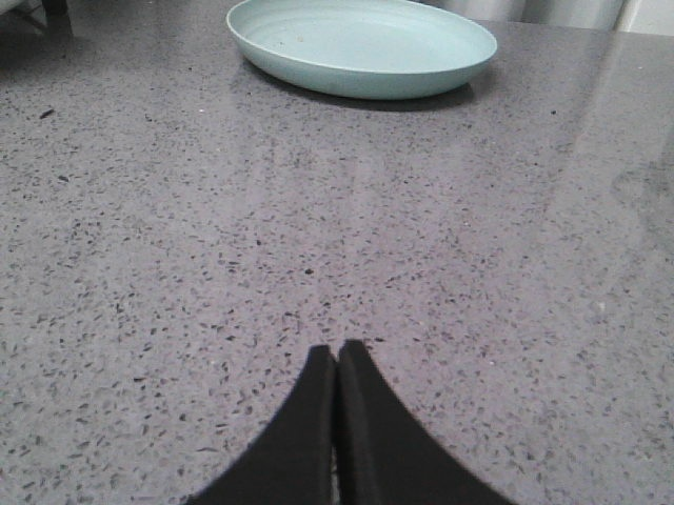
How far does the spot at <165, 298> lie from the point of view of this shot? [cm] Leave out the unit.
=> 18.9
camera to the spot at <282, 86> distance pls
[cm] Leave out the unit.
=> 35.7
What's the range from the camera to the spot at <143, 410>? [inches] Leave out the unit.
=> 6.0
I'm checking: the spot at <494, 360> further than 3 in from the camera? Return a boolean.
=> True
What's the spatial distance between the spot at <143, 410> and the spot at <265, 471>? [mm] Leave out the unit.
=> 99
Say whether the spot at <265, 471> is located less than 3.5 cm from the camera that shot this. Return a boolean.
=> False
